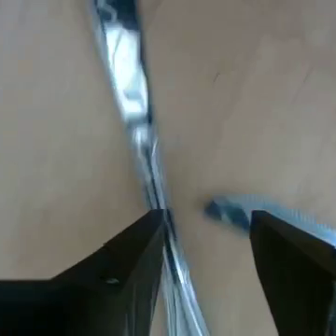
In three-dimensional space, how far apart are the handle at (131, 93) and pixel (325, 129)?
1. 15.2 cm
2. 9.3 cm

2

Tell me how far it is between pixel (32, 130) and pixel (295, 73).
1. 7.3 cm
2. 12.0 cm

2

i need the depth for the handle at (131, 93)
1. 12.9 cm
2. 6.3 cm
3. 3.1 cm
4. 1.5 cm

1

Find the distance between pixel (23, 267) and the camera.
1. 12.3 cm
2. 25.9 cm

1

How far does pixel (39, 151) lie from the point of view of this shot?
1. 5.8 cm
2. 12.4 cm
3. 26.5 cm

2

